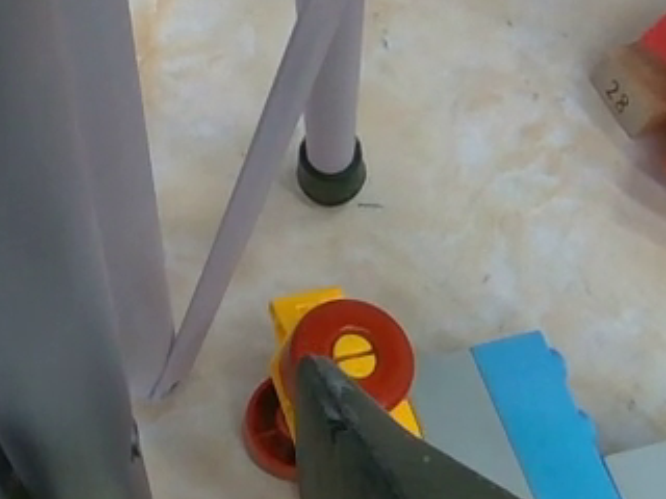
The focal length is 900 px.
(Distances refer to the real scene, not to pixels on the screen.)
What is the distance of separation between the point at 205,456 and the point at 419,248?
88mm

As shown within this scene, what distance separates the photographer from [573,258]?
27.7cm

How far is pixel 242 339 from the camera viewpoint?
255mm

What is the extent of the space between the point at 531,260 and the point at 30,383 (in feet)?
0.70

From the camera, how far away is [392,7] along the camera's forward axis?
0.31 m

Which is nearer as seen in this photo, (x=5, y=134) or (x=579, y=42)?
(x=5, y=134)

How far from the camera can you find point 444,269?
0.27m

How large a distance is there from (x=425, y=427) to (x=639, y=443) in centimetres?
7.9

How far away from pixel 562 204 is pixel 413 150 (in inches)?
1.84

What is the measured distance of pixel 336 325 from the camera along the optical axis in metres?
0.20

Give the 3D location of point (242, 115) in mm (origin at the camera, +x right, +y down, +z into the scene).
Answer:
(-30, -43, 285)

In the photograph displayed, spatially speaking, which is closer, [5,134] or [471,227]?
[5,134]

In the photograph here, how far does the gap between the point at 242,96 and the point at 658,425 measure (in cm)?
15.3

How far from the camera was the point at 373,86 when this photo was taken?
295 mm

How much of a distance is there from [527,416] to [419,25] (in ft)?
0.48

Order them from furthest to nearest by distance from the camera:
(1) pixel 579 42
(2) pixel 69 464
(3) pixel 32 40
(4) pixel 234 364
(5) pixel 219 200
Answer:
(1) pixel 579 42, (5) pixel 219 200, (4) pixel 234 364, (2) pixel 69 464, (3) pixel 32 40

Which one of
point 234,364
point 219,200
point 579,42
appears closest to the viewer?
point 234,364

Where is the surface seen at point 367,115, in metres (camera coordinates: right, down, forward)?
(0.009, -0.042, 0.291)

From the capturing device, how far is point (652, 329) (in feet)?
0.89

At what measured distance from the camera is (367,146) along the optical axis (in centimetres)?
28.6

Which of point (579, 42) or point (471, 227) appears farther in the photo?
point (579, 42)

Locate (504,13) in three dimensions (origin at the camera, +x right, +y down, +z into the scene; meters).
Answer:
(0.055, -0.078, 0.312)

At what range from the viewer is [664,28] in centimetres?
27.6
